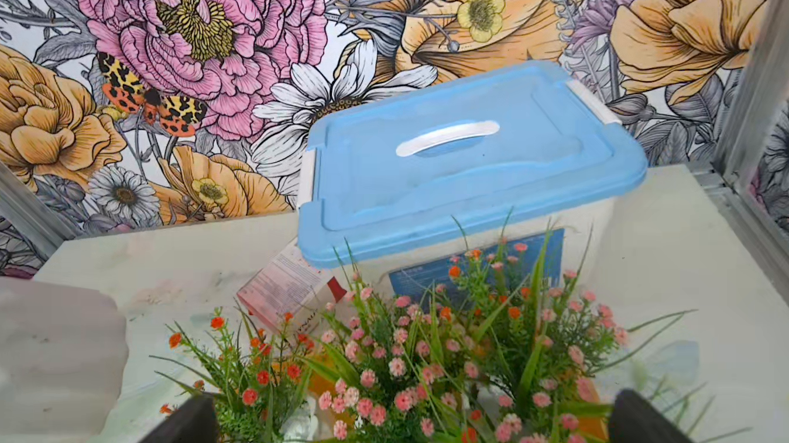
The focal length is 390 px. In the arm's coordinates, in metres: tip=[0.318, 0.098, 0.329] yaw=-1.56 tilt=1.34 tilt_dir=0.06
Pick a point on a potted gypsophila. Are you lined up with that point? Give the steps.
Potted gypsophila: pixel (251, 371)
Where the gripper would land if lowered vertically: below the image
Gap right in the image: about -0.171 m
Gap up in the image: about 0.114 m
Image right, in the arm's axes = (cos(yaw), sin(yaw)) = (cos(-1.56), sin(-1.56)) = (0.011, -1.000)
Image up, in the arm's axes = (-sin(yaw), cos(yaw)) = (1.000, 0.011)
Move = gap right * image right + gap up * image up = -0.171 * (0.011, -1.000) + 0.114 * (1.000, 0.011) = (0.112, 0.172) m
Target = tip + move = (0.318, 0.098) + (0.112, 0.172) = (0.430, 0.270) m
Length of the move = sqrt(0.112^2 + 0.172^2) = 0.205 m
Lined up (within 0.02 m)? 0.205 >= 0.02, so no
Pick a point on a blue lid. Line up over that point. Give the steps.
Blue lid: pixel (470, 149)
Where the gripper would land if lowered vertically: below the image
Gap right in the image: about 0.032 m
Gap up in the image: about 0.283 m
Image right, in the arm's axes = (cos(yaw), sin(yaw)) = (cos(-1.56), sin(-1.56)) = (0.011, -1.000)
Image up, in the arm's axes = (-sin(yaw), cos(yaw)) = (1.000, 0.011)
Move = gap right * image right + gap up * image up = 0.032 * (0.011, -1.000) + 0.283 * (1.000, 0.011) = (0.283, -0.029) m
Target = tip + move = (0.318, 0.098) + (0.283, -0.029) = (0.601, 0.069) m
Length of the move = sqrt(0.283^2 + (-0.029)^2) = 0.284 m
Lined up before the move (within 0.02 m)? 0.284 >= 0.02, so no
